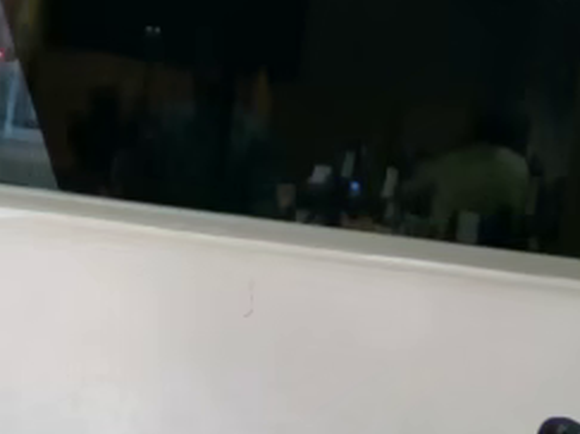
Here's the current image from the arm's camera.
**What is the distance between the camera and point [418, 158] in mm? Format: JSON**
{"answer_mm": 804}

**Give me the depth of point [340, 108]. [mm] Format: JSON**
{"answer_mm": 776}

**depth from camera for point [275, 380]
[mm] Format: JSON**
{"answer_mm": 758}

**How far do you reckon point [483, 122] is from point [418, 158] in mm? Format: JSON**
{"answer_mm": 74}

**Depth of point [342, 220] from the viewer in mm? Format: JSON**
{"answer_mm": 795}

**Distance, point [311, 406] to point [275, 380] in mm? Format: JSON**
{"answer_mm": 44}

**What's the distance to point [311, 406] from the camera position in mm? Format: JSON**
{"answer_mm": 769}

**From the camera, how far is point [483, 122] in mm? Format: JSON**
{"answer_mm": 815}

